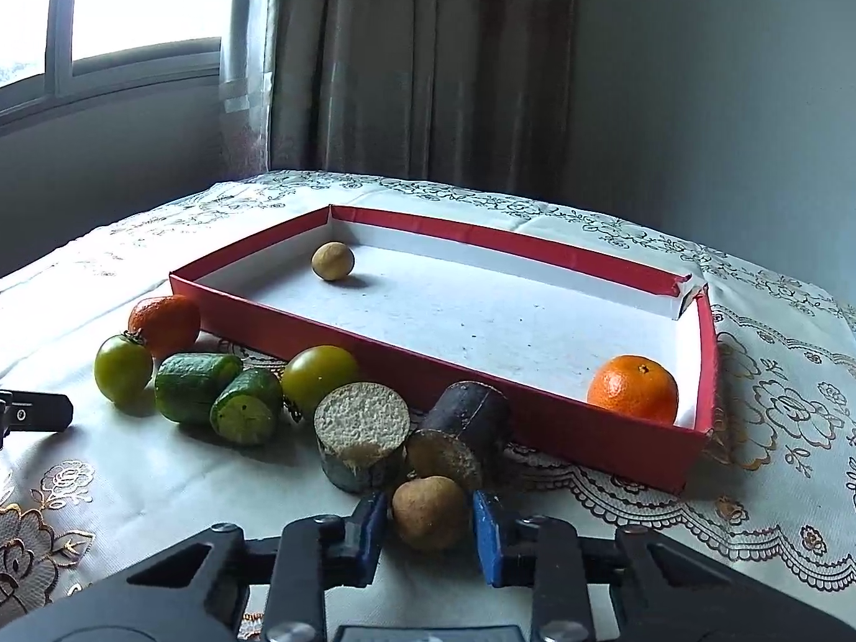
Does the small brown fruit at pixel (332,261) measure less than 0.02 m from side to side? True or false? False
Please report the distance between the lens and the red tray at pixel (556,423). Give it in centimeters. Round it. About 19 cm
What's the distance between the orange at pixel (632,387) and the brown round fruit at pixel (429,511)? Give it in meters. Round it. About 0.11 m
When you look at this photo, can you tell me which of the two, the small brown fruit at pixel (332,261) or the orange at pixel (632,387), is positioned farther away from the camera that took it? The small brown fruit
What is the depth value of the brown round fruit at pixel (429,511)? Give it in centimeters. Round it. About 15 cm
